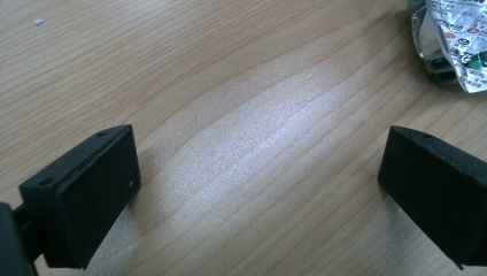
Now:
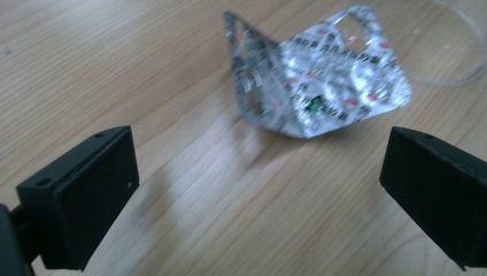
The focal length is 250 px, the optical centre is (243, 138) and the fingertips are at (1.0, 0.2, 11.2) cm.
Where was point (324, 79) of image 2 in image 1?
out of view
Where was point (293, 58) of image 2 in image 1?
[449, 13]
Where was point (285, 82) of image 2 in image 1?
[441, 34]
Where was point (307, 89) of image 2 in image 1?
[467, 44]
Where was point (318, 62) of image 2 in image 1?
[486, 17]
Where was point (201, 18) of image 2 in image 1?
out of view
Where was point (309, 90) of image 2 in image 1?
[471, 45]
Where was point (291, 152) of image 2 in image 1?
[445, 105]
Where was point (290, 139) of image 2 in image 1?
[443, 93]
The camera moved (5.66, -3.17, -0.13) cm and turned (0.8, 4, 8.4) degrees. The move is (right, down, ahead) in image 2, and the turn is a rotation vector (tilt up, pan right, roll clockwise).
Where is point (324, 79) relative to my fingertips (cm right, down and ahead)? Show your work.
In image 1: out of view, so can't triangulate
Depth ≈ 12.0 cm
Right of the camera = (x - centre x) * depth / focal length = (324 - 243) * 12.0 / 250 = 3.9 cm
Down from the camera = (y - centre y) * depth / focal length = (79 - 138) * 12.0 / 250 = -2.8 cm
Offset = (right, down, depth) - fingertips = (3.9, -2.8, 12.0) - (1.0, 0.2, 11.2) = (2.9, -3.0, 0.8) cm
Between the fingers? no
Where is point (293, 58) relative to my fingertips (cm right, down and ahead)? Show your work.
In image 1: (449, 13)
Lens distortion: small
Without the rotation = (449, 13) rotated by (-0.8, -4, -8.4) degrees = (401, -2)
Parallax in x = 401 - 293 = 108 px
Pixels from centre = 401 - 243 = 158 px
Depth = (focal length * move right - pixels from centre * move ahead) / parallax = (250 * 5.66 - 158 * (-0.13)) / 108 = (1415 - (-20.54)) / 108 = 1435.54 / 108 = 13.3 cm
Right of the camera = (x - centre x) * depth / focal length = (293 - 243) * 13.3 / 250 = 2.7 cm
Down from the camera = (y - centre y) * depth / focal length = (58 - 138) * 13.3 / 250 = -4.3 cm
Offset = (right, down, depth) - fingertips = (2.7, -4.3, 13.3) - (1.0, 0.2, 11.2) = (1.7, -4.5, 2.1) cm
Between the fingers? no
